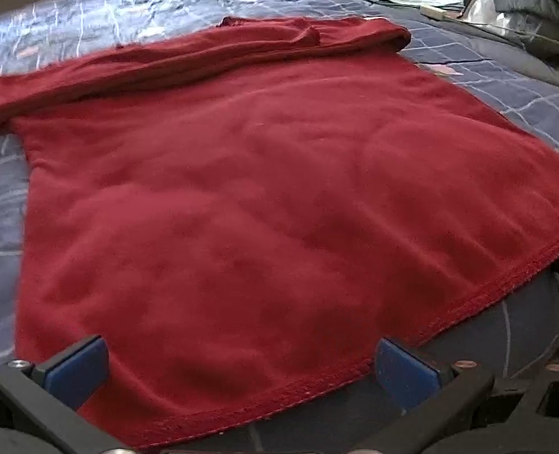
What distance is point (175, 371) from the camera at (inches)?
6.0 inches

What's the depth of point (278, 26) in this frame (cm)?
47.3 centimetres

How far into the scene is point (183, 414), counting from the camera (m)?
0.139 metres

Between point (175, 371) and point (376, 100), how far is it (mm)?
277 millimetres

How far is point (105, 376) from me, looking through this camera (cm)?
13.1 centimetres

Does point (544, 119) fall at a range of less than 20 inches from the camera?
Yes

